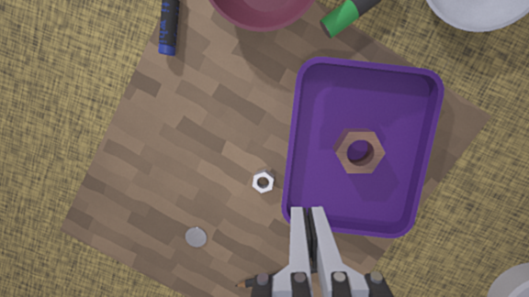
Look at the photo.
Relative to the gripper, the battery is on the right.
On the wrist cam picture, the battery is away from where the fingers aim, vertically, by 152 mm up.
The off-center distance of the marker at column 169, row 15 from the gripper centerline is 115 mm left.
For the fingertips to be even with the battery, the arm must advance 74 mm.
